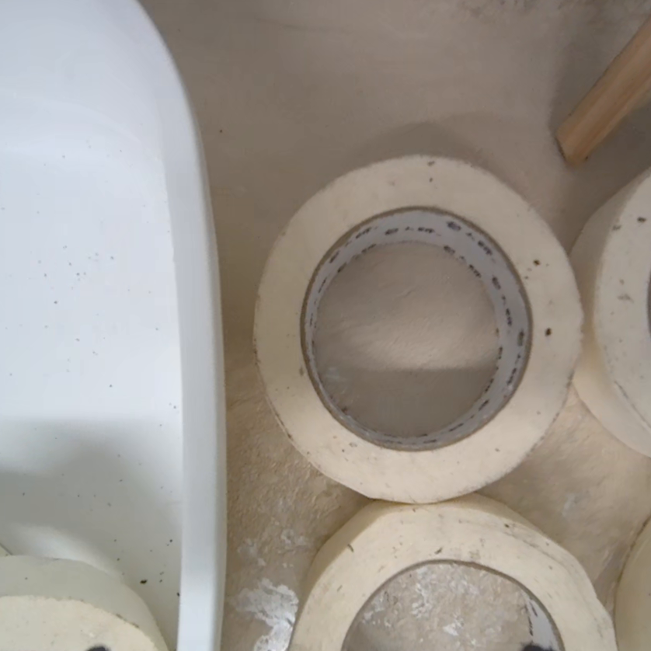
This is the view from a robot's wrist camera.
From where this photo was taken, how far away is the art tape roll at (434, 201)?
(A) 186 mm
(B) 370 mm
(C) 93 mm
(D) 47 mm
A
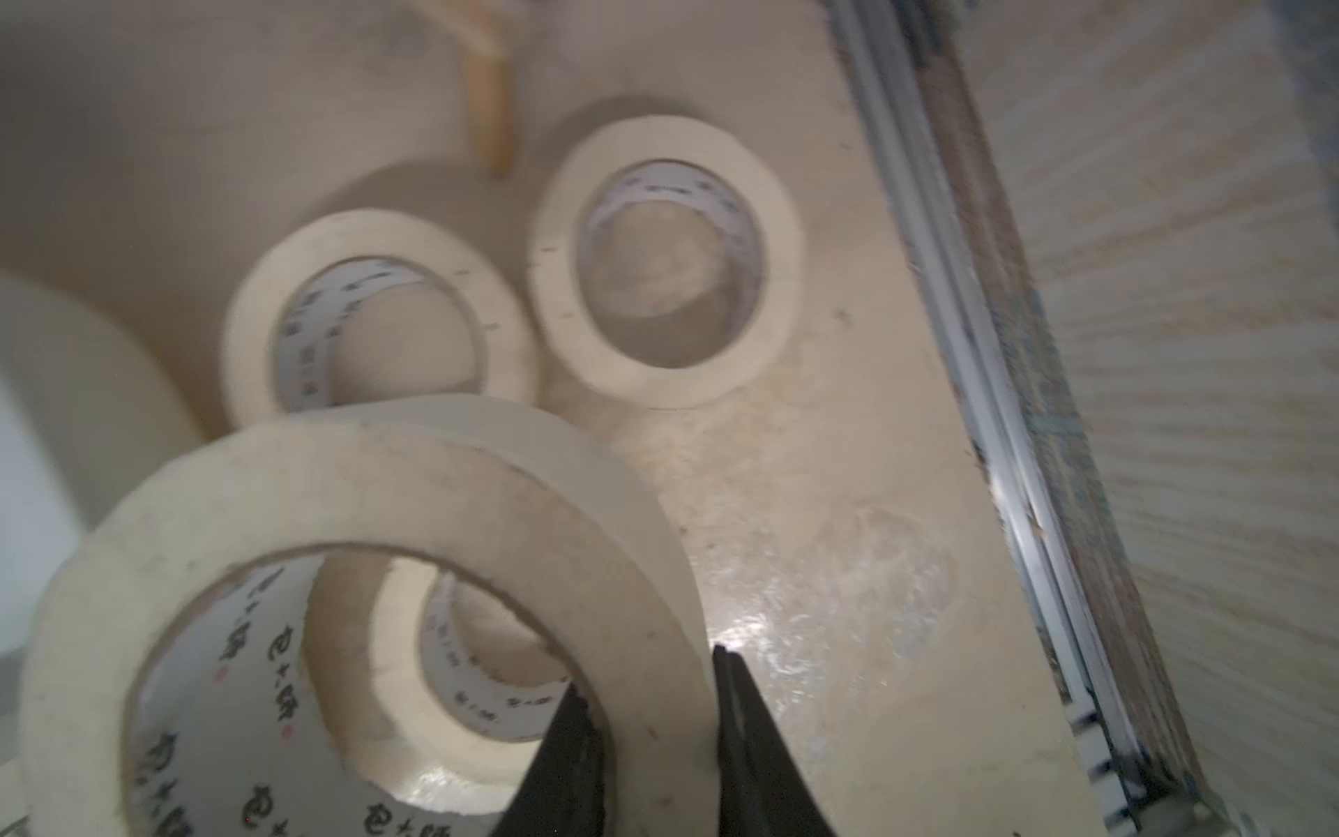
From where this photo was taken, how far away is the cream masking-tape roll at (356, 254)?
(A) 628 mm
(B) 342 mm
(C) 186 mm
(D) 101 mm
C
